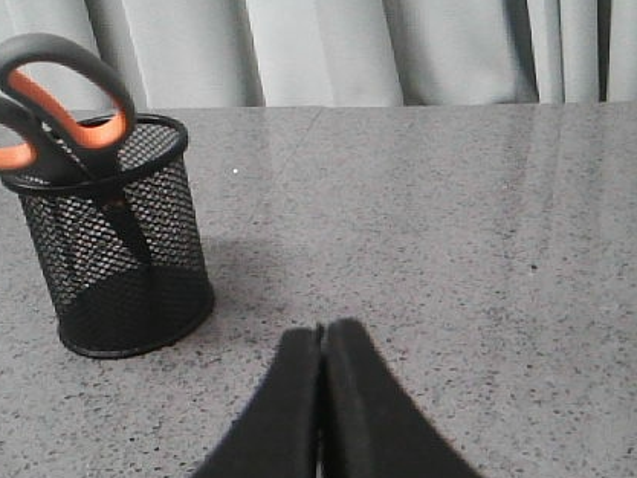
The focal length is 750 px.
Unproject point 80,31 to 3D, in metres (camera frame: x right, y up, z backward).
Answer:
(-0.226, 0.197, -0.701)

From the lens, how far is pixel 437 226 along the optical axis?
452 millimetres

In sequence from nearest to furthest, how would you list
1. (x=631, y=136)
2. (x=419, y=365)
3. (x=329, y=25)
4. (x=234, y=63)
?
(x=419, y=365) → (x=631, y=136) → (x=329, y=25) → (x=234, y=63)

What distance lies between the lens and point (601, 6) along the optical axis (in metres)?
0.608

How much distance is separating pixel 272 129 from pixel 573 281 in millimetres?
310

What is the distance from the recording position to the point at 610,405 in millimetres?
311

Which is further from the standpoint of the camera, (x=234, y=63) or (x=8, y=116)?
(x=234, y=63)

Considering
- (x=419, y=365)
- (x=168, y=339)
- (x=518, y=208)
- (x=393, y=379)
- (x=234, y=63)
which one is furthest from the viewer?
(x=234, y=63)

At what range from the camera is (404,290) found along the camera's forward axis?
39.6 cm

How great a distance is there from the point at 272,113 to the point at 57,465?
395mm

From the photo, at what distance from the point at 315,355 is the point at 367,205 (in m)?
0.388

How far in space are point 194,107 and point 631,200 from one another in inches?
16.42

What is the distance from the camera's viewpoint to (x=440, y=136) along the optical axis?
1.862ft

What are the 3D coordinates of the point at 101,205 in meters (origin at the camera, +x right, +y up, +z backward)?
(-0.096, 0.015, -0.332)

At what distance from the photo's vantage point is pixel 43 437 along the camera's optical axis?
33.1 centimetres

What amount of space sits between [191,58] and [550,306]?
17.44 inches

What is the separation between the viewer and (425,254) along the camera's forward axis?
42.6 centimetres

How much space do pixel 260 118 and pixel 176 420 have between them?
36.3 cm

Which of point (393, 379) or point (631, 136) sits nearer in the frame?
point (393, 379)

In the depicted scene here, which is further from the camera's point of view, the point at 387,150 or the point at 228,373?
the point at 387,150

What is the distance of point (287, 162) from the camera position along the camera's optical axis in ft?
1.830

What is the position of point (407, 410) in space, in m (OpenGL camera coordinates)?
(0.010, -0.019, -0.087)

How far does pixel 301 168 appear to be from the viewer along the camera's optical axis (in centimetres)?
54.8
